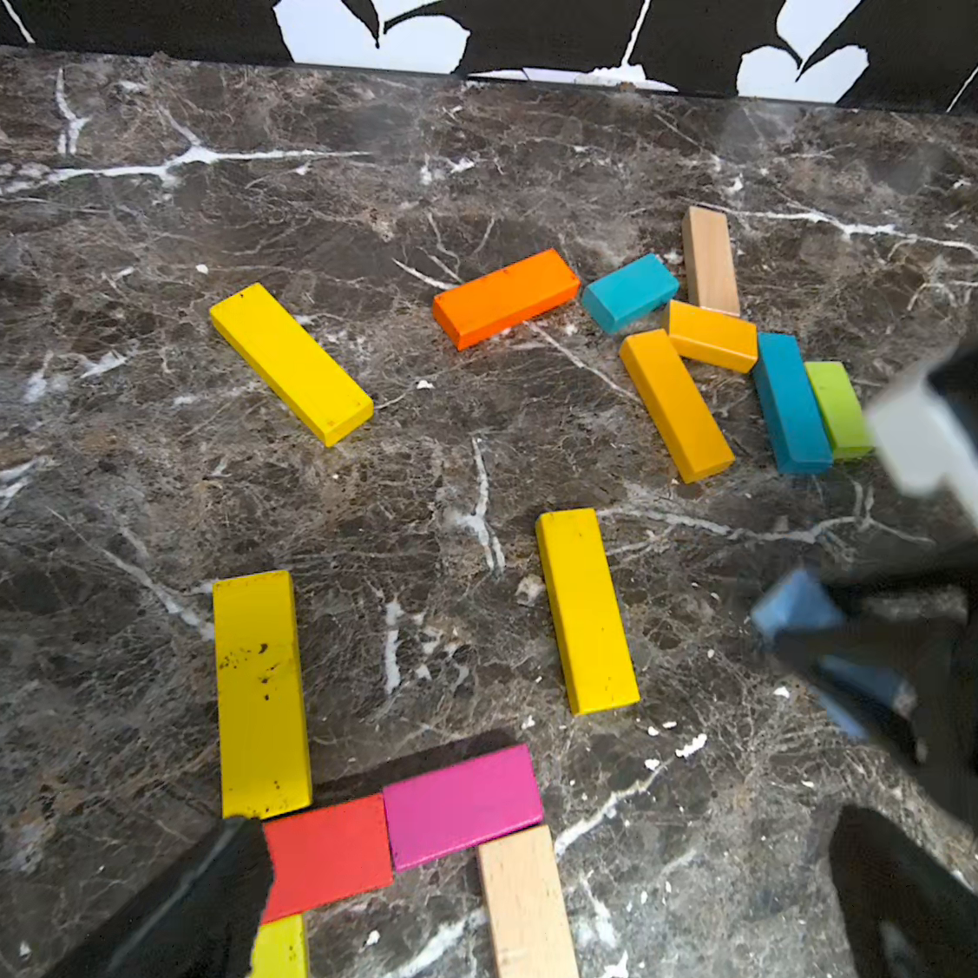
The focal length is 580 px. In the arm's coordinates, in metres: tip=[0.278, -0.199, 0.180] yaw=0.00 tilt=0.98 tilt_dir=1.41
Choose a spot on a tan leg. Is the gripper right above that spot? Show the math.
Tan leg: at (530, 929)
Where the gripper would land: (450, 837)
Offset right in the image: about 0.032 m
Offset up in the image: about -0.029 m
Image right, in the arm's axes = (cos(yaw), sin(yaw)) = (cos(0.00), sin(0.00)) = (1.000, 0.000)
Image up, in the arm's axes = (-sin(yaw), cos(yaw)) = (0.000, 1.000)
Move = offset right * image right + offset up * image up = 0.032 * (1.000, 0.000) + (-0.029) * (0.000, 1.000) = (0.032, -0.029) m
Target = tip + move = (0.278, -0.199) + (0.032, -0.029) = (0.310, -0.228) m
Distance to move = sqrt(0.032^2 + (-0.029)^2) = 0.043 m
Lined up (within 0.02 m)? 0.043 >= 0.02, so no
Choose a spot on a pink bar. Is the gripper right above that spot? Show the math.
Pink bar: at (462, 803)
Where the gripper would land: (450, 837)
Offset right in the image: about 0.004 m
Offset up in the image: about 0.011 m
Image right, in the arm's axes = (cos(yaw), sin(yaw)) = (cos(0.00), sin(0.00)) = (1.000, 0.000)
Image up, in the arm's axes = (-sin(yaw), cos(yaw)) = (0.000, 1.000)
Move = offset right * image right + offset up * image up = 0.004 * (1.000, 0.000) + 0.011 * (0.000, 1.000) = (0.004, 0.011) m
Target = tip + move = (0.278, -0.199) + (0.004, 0.011) = (0.282, -0.188) m
Distance to move = sqrt(0.004^2 + 0.011^2) = 0.012 m
Lined up (within 0.02 m)? 0.012 < 0.02, so yes
